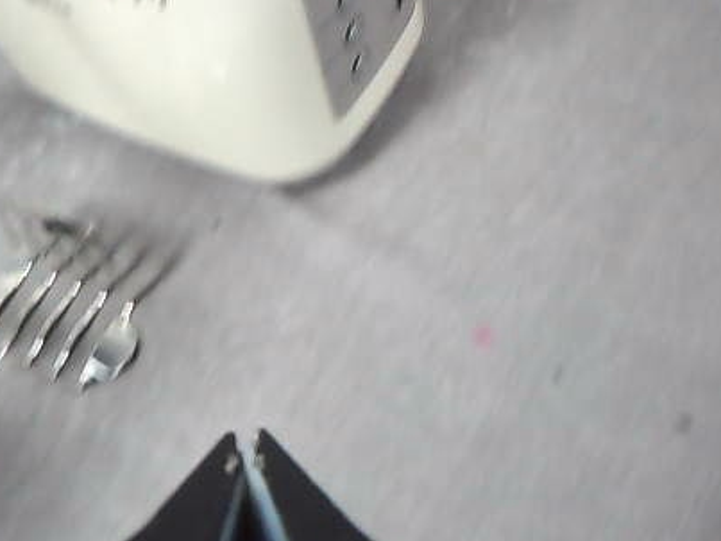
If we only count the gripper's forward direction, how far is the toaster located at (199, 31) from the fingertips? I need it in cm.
25.1 centimeters
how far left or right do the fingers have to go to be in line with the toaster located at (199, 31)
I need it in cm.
left by 2.0 centimeters
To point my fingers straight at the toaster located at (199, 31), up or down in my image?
up
